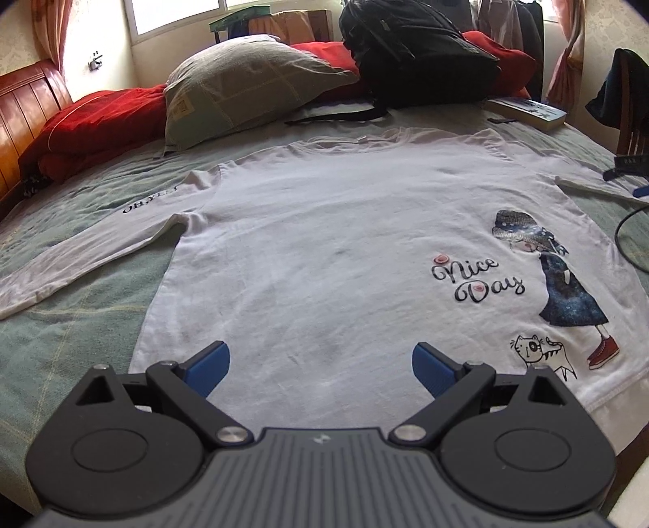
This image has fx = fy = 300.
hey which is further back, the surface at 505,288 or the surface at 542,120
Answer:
surface at 542,120
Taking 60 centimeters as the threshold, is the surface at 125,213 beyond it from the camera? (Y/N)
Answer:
N
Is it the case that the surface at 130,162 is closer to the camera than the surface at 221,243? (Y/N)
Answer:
N
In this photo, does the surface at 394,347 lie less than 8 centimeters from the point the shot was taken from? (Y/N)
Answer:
N
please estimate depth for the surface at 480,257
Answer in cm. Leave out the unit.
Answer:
23.1
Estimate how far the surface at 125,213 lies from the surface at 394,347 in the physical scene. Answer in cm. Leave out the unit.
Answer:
39.7
